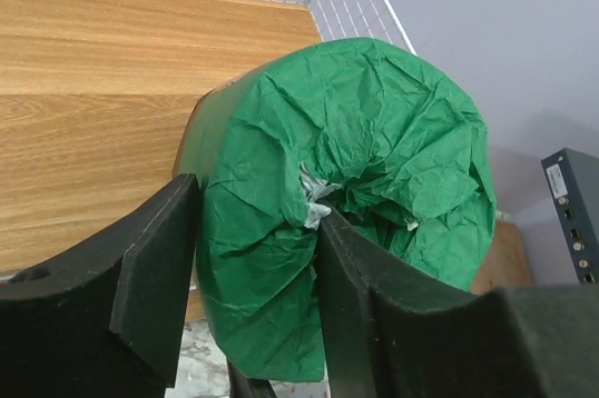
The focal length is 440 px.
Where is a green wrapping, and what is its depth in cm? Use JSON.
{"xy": [353, 112], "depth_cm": 12.6}
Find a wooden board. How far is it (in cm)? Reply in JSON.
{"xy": [59, 85], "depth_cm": 24.5}
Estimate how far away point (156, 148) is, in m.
0.252
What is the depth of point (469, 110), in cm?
13.5
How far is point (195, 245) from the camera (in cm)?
12.7
